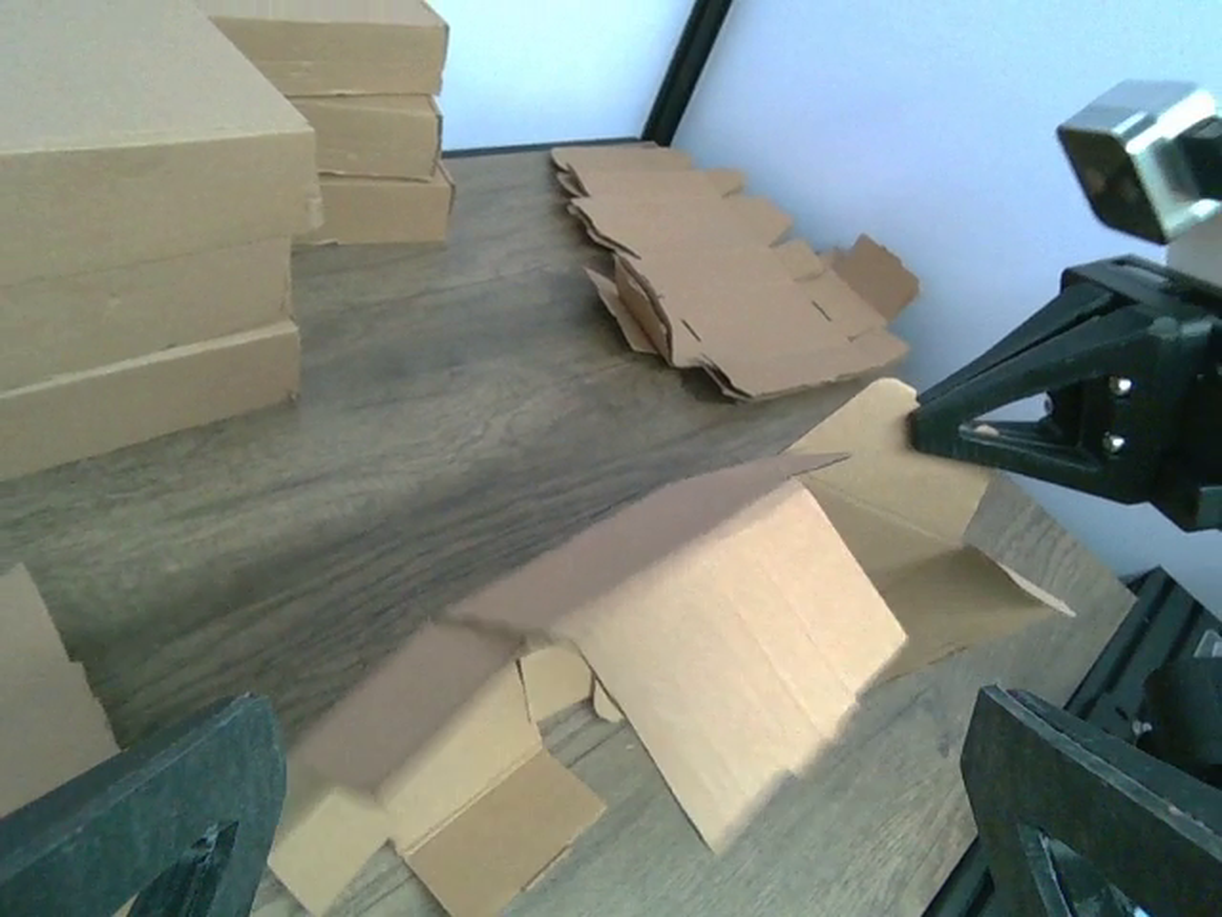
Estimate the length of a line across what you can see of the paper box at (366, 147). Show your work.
Actual size ≈ 5.6 cm
Endpoints: (366, 96), (366, 176)
Size in pixels = 176 - 96 = 80 px
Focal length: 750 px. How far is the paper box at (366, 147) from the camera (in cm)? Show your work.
Depth = focal length · actual size / size in pixels = 750 · 5.6 / 80 = 52.5 cm
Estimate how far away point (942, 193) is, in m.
0.734
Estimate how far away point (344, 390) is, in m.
0.502
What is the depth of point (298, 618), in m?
0.396
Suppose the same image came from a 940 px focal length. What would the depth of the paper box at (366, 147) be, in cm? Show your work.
Depth = focal length · actual size / size in pixels = 940 · 5.6 / 80 = 65.8 cm
